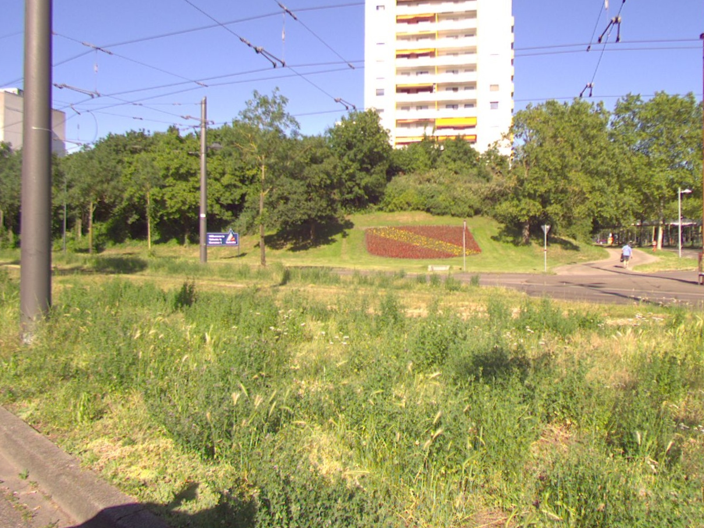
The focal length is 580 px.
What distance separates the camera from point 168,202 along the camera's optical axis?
52.0m

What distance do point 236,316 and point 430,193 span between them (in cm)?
4639

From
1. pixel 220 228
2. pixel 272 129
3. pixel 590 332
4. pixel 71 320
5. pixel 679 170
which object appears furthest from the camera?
pixel 679 170

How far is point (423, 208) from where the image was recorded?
53.6 metres

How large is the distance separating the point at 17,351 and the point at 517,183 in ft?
152

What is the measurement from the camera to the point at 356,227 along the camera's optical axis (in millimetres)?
51502

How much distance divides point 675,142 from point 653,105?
6.31 meters

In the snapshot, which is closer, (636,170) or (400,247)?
(400,247)

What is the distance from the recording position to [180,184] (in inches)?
2121

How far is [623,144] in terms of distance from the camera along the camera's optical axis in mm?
67131

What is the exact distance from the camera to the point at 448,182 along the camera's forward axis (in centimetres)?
5445

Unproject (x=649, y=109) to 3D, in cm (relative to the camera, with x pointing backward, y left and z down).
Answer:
(-6833, -3679, -1859)

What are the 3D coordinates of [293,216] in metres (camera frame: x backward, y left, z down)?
(-43.30, 4.28, -3.47)

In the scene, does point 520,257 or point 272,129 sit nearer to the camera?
point 272,129

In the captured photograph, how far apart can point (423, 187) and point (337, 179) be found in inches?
327

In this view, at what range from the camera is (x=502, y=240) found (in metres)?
47.9

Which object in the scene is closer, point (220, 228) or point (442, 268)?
point (442, 268)

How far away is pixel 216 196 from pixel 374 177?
14.7 metres

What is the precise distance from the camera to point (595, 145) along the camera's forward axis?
7082 centimetres

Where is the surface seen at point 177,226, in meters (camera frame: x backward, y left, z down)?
(-63.13, 18.33, -3.90)

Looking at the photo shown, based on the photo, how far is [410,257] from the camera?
42.4 m

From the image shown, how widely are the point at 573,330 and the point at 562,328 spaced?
30cm

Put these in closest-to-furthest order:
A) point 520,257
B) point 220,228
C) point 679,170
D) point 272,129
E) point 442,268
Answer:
point 272,129 < point 442,268 < point 520,257 < point 220,228 < point 679,170
